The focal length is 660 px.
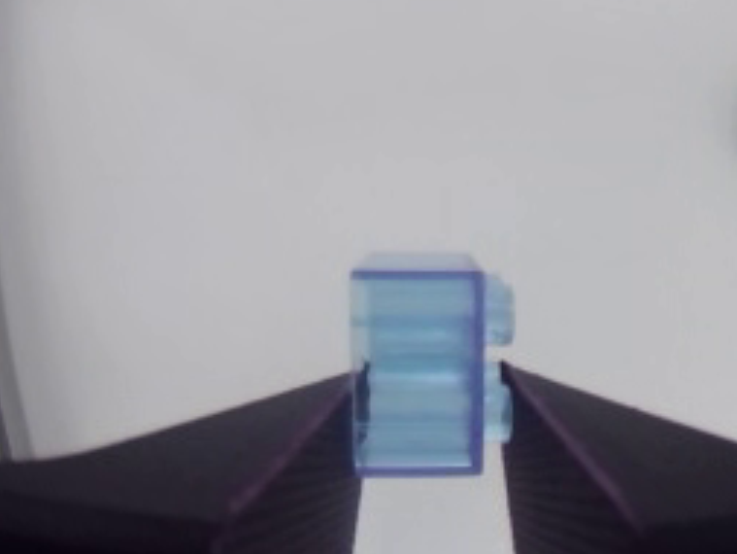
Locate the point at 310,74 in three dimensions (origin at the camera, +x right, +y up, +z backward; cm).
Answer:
(-2.2, 7.3, -23.3)

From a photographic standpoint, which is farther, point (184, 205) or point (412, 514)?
point (184, 205)

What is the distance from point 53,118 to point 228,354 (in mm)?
122

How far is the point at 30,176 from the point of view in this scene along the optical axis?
0.787 feet

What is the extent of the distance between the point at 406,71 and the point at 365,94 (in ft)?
0.056

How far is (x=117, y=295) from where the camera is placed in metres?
0.228

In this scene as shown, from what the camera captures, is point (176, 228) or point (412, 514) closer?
point (412, 514)

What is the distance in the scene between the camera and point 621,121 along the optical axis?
0.715 feet

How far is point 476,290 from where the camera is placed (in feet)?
0.328

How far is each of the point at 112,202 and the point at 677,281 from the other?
0.204m

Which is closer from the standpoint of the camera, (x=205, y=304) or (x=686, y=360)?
(x=686, y=360)

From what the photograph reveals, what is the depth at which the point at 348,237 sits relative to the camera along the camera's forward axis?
222 mm

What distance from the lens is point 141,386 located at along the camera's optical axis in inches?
8.72

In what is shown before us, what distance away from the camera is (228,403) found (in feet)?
0.713

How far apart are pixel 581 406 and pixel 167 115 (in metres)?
0.203

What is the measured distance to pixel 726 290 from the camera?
20.4 centimetres

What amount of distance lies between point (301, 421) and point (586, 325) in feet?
0.506

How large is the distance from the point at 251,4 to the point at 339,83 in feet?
0.170

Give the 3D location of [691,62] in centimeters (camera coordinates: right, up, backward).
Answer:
(12.1, 7.9, -21.9)

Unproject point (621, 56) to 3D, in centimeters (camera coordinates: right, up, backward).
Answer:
(9.3, 8.1, -22.2)

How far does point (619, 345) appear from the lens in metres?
0.206
